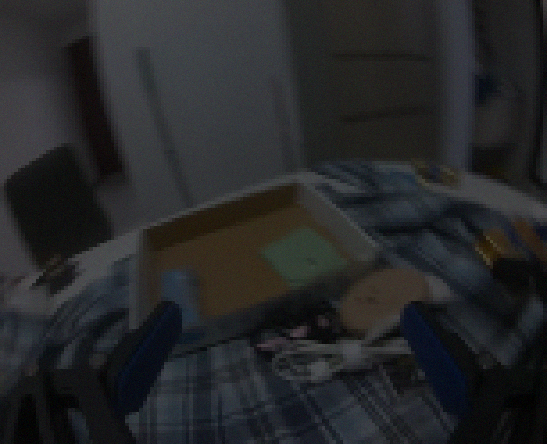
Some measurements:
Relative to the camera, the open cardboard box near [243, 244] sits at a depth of 35.3 centimetres.
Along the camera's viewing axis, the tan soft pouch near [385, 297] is 21.2 centimetres out.
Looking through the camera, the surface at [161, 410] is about 17.7 centimetres away.
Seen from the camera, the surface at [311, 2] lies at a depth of 83.4 centimetres.
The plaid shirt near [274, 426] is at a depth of 15.6 centimetres.
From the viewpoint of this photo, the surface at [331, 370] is 18.2 centimetres away.
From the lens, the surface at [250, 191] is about 50.5 centimetres away.
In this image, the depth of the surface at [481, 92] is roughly 119.8 centimetres.
